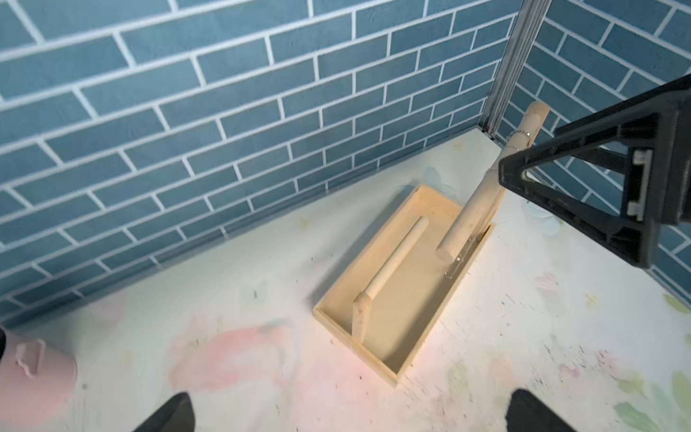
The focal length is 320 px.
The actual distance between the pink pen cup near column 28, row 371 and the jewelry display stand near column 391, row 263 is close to forty-six centimetres.
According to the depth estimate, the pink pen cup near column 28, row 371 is thirty-nine centimetres from the camera.
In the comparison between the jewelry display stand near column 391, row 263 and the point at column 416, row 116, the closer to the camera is the jewelry display stand near column 391, row 263.
